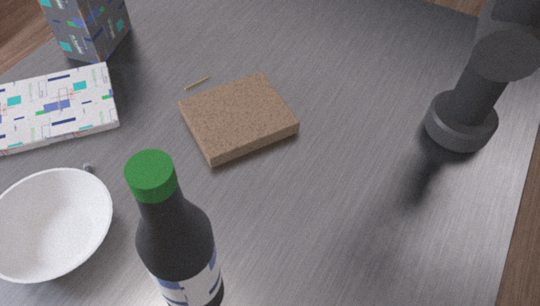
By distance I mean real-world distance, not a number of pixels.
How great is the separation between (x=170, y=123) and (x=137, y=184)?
1.111ft

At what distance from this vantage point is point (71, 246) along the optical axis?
470 mm

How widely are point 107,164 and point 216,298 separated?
0.235 meters

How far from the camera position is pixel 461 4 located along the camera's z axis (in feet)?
7.414

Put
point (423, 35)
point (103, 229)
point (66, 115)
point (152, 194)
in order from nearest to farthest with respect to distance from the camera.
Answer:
point (152, 194)
point (103, 229)
point (66, 115)
point (423, 35)

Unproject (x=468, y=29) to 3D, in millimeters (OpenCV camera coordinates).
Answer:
(334, -208, 713)

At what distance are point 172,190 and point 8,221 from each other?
308 millimetres

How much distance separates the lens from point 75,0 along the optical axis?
55.6 cm

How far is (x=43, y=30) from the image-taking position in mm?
2077

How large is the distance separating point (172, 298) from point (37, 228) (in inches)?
8.36

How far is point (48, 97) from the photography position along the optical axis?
0.590 m

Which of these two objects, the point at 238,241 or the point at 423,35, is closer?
the point at 238,241

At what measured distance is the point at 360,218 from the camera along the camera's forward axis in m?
0.501

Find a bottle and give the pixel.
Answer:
(173,234)

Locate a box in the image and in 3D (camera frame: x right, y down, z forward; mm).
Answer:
(237, 118), at (-42, -46, 562)

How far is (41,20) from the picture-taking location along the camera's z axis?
6.967 ft

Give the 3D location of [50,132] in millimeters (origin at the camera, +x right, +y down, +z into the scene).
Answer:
(-285, -26, 553)

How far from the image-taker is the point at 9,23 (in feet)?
6.896

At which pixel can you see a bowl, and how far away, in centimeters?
[51, 224], 48.6 centimeters

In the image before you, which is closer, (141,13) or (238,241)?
(238,241)
